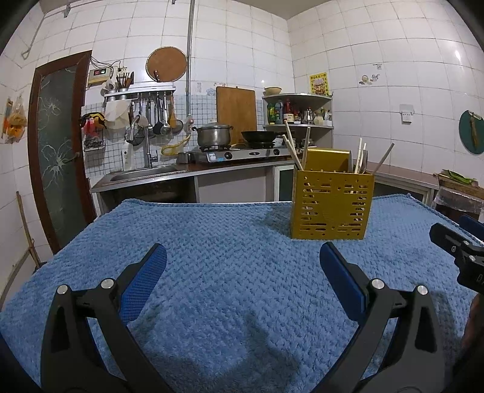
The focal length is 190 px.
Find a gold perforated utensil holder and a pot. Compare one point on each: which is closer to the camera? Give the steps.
Gold perforated utensil holder: at (331, 206), depth ≈ 30.2 cm
Pot: at (213, 136), depth ≈ 123.6 cm
Depths: 30.2 < 123.6
Closer to the camera: gold perforated utensil holder
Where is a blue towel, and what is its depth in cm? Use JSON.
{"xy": [227, 272], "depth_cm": 25.0}
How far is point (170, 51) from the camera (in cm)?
118.7
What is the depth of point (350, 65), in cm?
130.9
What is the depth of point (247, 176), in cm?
130.2
